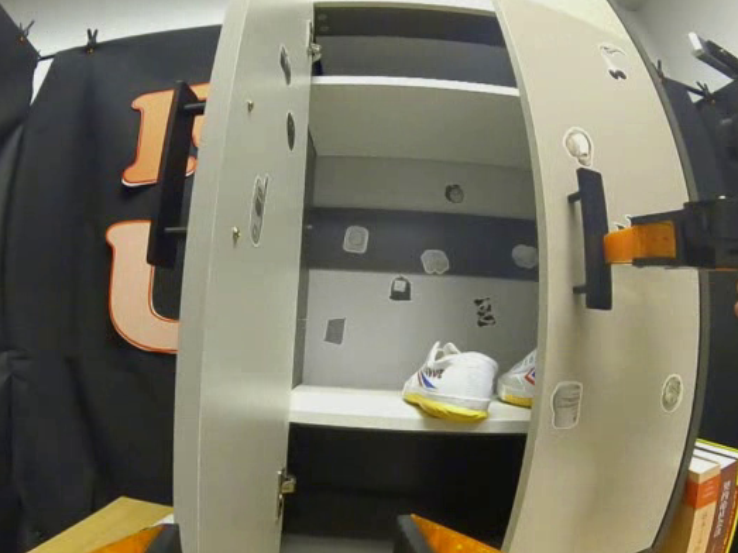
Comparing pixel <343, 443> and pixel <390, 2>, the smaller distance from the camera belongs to pixel <390, 2>.
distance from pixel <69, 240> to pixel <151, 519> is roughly 29.3 inches
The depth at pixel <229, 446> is 9.7 inches.
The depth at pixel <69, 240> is 34.4 inches.
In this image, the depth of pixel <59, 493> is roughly 29.3 inches.
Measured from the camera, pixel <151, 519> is 28.5 inches away.
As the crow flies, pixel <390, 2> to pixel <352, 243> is 18.1 inches.
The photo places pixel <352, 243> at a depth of 30.3 inches.
